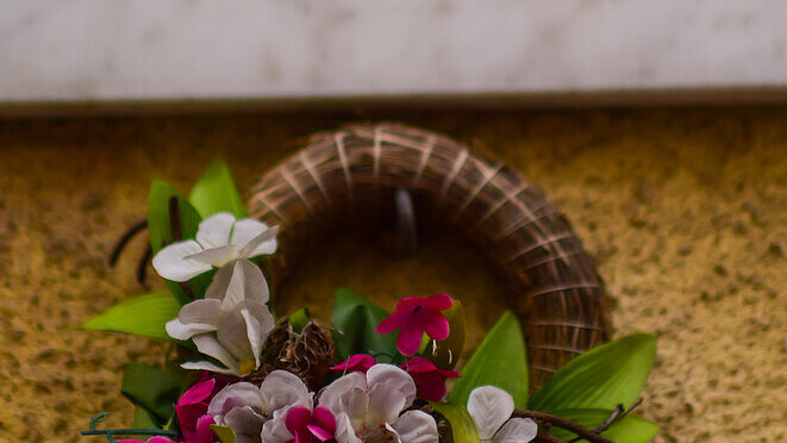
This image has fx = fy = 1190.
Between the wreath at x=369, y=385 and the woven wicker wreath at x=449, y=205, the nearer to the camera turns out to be the wreath.
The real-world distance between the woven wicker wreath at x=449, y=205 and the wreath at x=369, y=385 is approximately 135 mm.
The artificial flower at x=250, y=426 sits 553 mm from the camera.
